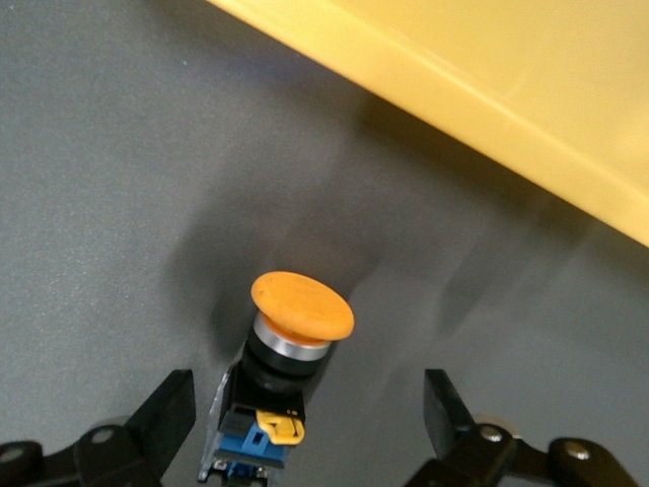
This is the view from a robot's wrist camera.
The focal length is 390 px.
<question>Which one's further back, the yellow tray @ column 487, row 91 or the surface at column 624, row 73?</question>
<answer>the surface at column 624, row 73</answer>
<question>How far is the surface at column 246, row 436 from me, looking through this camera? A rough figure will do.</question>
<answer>~14 cm</answer>
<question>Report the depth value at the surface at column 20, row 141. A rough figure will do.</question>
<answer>~13 cm</answer>
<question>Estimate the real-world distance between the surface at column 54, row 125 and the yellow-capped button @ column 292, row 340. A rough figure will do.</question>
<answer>~11 cm</answer>
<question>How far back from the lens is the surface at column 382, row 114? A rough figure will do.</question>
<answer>~14 cm</answer>
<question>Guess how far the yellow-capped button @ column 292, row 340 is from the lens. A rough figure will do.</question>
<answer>~13 cm</answer>
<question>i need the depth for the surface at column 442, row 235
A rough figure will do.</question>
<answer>~16 cm</answer>
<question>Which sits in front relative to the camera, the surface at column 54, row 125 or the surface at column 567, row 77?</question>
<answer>the surface at column 54, row 125</answer>
